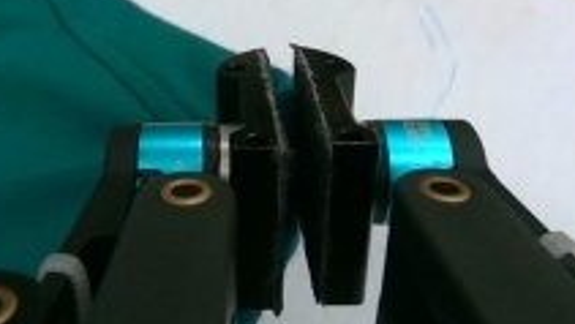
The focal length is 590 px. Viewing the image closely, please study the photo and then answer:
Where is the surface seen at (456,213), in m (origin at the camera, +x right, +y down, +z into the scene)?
(0.020, 0.006, 0.073)

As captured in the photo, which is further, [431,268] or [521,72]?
[521,72]

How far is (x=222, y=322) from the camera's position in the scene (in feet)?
0.18

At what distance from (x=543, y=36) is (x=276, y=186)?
16.5 centimetres

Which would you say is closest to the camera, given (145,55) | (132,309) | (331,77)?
(132,309)

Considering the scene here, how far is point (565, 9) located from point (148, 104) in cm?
15.4

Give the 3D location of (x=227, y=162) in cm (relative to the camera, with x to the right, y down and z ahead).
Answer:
(-0.9, 0.0, 8.7)

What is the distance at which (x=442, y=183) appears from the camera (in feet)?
0.26

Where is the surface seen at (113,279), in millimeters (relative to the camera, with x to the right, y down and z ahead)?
(-18, 12, 59)

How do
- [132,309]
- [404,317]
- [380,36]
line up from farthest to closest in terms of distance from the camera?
[380,36]
[404,317]
[132,309]

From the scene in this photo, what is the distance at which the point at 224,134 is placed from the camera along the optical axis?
9.1 cm

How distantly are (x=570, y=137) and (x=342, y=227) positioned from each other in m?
0.14

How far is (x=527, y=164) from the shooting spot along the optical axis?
192mm

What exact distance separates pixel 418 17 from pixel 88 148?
0.421 ft

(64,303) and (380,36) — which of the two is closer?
(64,303)

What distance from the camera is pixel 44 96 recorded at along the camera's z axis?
0.609 feet

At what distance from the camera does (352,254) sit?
9.1cm

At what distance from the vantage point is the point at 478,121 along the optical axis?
200 millimetres

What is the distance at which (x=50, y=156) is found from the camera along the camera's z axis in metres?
0.18

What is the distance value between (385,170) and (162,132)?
0.04m

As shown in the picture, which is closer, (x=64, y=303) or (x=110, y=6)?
(x=64, y=303)

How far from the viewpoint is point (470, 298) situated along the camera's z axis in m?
0.06

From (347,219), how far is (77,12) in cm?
15.4
